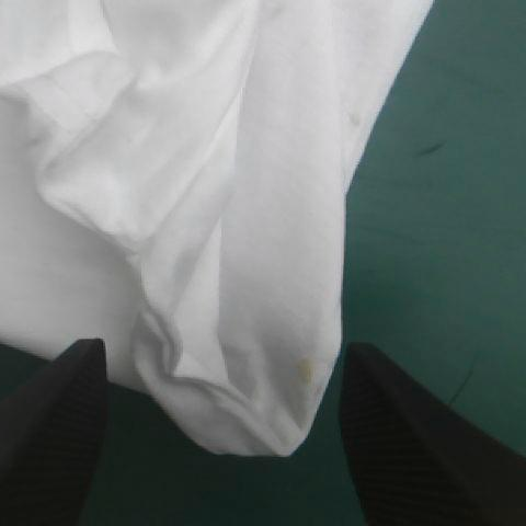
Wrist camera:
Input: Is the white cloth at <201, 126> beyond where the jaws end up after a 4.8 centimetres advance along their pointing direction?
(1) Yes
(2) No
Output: (2)
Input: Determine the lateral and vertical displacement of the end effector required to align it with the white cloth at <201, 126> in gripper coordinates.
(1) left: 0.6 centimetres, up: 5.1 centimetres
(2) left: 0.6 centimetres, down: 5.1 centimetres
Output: (1)
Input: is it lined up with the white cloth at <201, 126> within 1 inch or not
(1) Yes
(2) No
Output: (2)
